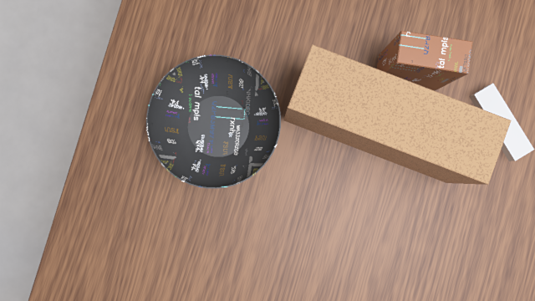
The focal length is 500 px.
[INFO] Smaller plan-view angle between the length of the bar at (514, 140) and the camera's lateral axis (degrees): 59°
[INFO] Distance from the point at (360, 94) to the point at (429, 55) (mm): 76 mm
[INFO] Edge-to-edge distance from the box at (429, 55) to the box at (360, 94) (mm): 15 mm
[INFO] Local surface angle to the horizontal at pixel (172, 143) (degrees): 52°
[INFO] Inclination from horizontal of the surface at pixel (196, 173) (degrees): 57°
